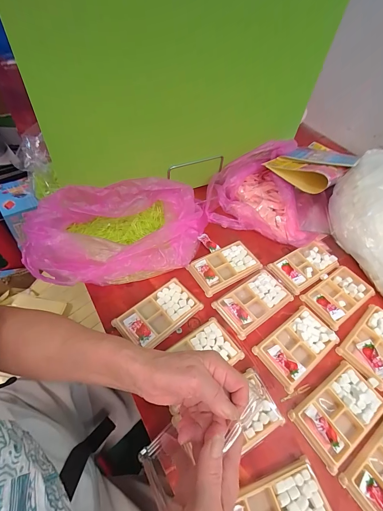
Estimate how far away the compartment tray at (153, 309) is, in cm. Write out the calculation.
Opposite edges: (126, 339), (188, 290)
Actual span ≈ 13.4 cm
Span in pixels = √((188 - 126)² + (339 - 290)²) = 79 px
Focal length ≈ 260 px
Distance = focal length · actual span / span in pixels = 260 · 13.4 / 79 = 44.1 cm
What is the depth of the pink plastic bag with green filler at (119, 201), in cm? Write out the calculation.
Opposite edges: (23, 242), (206, 222)
Actual span ≈ 35.7 cm
Span in pixels = √((206 - 23)² + (242 - 222)²) = 184 px
Distance = focal length · actual span / span in pixels = 260 · 35.7 / 184 = 50.4 cm
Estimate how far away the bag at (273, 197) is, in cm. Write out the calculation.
Opposite edges: (206, 196), (328, 196)
Actual span ≈ 29.7 cm
Span in pixels = 328 - 206 = 122 px
Distance = focal length · actual span / span in pixels = 260 · 29.7 / 122 = 63.3 cm
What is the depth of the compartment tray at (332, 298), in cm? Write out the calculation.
Opposite edges: (317, 315), (358, 276)
Actual span ≈ 10.8 cm
Span in pixels = √((358 - 317)² + (315 - 276)²) = 57 px
Distance = focal length · actual span / span in pixels = 260 · 10.8 / 57 = 49.3 cm
